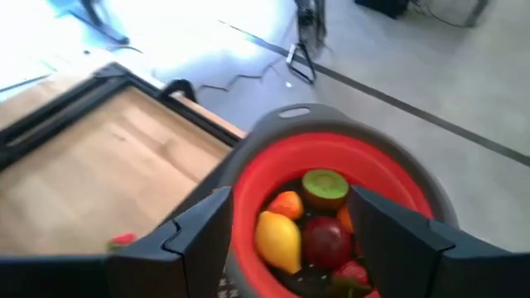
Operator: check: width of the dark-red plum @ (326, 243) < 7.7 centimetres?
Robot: Yes
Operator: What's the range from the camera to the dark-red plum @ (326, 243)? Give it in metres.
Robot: 0.244 metres
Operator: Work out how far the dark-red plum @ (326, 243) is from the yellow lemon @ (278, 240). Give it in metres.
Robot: 0.044 metres
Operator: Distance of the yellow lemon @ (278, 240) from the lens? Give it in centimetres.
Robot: 25.0 centimetres
